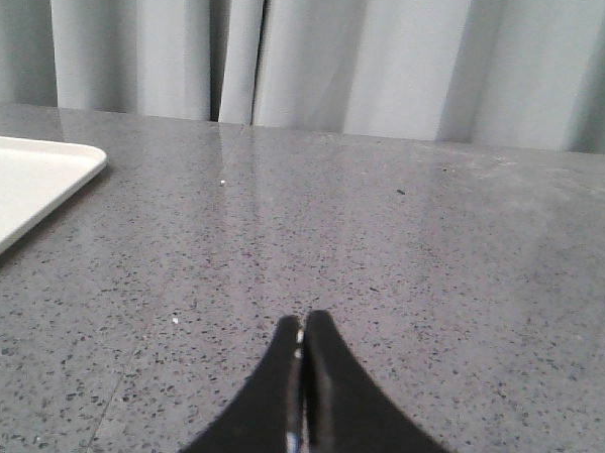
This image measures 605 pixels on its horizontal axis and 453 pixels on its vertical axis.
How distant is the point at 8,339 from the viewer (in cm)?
23.8

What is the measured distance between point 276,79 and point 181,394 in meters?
0.459

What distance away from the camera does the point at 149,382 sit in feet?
0.727

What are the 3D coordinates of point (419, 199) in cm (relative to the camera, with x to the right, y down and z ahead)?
(10.6, -2.5, 44.8)

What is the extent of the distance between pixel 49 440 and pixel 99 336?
0.198 feet

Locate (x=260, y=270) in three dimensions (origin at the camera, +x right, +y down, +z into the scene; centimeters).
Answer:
(-2.7, 2.8, 31.2)

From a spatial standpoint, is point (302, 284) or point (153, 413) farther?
point (302, 284)

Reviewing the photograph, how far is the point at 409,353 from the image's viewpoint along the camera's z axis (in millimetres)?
255

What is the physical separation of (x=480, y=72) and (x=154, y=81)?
16.13 inches

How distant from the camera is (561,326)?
0.946ft

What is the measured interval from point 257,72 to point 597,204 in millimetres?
397

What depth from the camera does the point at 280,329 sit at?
0.344 ft

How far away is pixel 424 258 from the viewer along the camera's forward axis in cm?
34.7

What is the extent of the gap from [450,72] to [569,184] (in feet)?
0.616

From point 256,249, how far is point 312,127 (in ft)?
1.159

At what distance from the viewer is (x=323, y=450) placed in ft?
0.217

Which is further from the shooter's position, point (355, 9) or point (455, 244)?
point (355, 9)

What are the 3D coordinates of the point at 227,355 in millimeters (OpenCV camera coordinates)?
(-36, 62, 241)

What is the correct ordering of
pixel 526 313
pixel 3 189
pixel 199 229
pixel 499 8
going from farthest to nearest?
pixel 499 8, pixel 3 189, pixel 199 229, pixel 526 313

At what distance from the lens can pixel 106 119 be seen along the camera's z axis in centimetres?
58.3

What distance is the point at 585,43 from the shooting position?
0.585m

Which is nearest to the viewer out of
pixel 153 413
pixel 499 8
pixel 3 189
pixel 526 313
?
pixel 153 413
